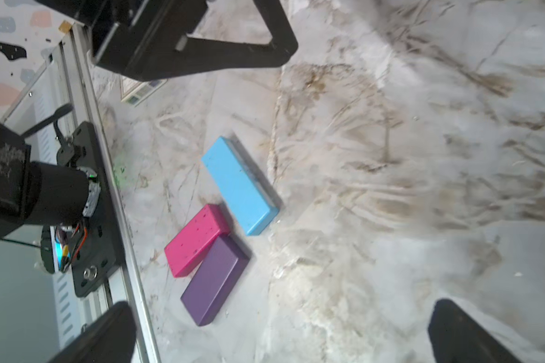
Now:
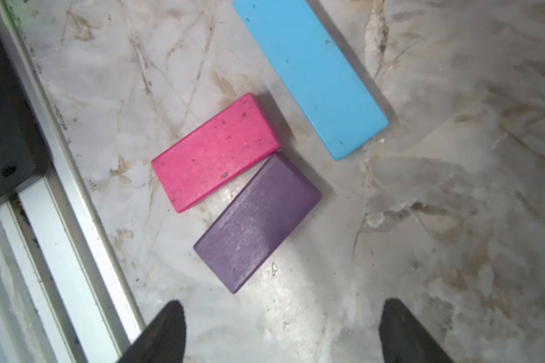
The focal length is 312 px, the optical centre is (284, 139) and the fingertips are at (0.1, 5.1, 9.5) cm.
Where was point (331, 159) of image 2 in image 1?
[248, 236]
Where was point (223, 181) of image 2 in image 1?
[195, 255]
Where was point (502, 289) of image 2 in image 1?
[354, 315]
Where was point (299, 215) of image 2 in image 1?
[234, 273]
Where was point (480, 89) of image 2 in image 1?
[326, 183]
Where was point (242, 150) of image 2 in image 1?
[204, 235]
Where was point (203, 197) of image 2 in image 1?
[186, 266]
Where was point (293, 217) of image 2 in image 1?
[228, 274]
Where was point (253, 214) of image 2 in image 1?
[209, 274]
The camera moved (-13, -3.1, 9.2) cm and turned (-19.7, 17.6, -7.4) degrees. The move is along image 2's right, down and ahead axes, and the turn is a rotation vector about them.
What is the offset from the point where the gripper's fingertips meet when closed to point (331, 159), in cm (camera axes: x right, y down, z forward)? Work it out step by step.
Same point in image 1: (248, 236)
Lens distortion: small
Corrected for the turn = (248, 236) rotated by (19.7, -17.6, 7.4) degrees = (141, 117)
Disparity in x = 141 − 331 = -190 px
Pixels from centre = 141 − 284 = -143 px
Depth = (focal length × move right − pixels from centre × move ahead) ÷ disparity = (312 × (-13) − (-143) × 9.2) ÷ (-190) = (-4056 − (-1315.6)) ÷ (-190) = -2740.4 ÷ (-190) = 14.4 cm
Right of the camera = (x − centre x) × depth ÷ focal length = (331 − 284) × 14.4 ÷ 312 = 2.2 cm
Down from the camera = (y − centre y) × depth ÷ focal length = (159 − 139) × 14.4 ÷ 312 = 0.9 cm
Offset = (right, down, depth) − fingertips = (2.2, 0.9, 14.4) − (0.1, 5.1, 9.5) = (2.1, -4.2, 4.9) cm
Between the fingers? no
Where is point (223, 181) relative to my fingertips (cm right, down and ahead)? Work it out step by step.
Same point in image 1: (195, 255)
Lens distortion: small
Corrected for the turn = (195, 255) rotated by (19.7, -17.6, 7.4) degrees = (78, 131)
Disparity in x = 78 − 223 = -145 px
Pixels from centre = 78 − 284 = -206 px
Depth = (focal length × move right − pixels from centre × move ahead) ÷ disparity = (312 × (-13) − (-206) × 9.2) ÷ (-145) = (-4056 − (-1895.2)) ÷ (-145) = -2160.8 ÷ (-145) = 14.9 cm
Right of the camera = (x − centre x) × depth ÷ focal length = (223 − 284) × 14.9 ÷ 312 = -2.9 cm
Down from the camera = (y − centre y) × depth ÷ focal length = (181 − 139) × 14.9 ÷ 312 = 2.0 cm
Offset = (right, down, depth) − fingertips = (-2.9, 2.0, 14.9) − (0.1, 5.1, 9.5) = (-3.0, -3.1, 5.4) cm
Between the fingers? no
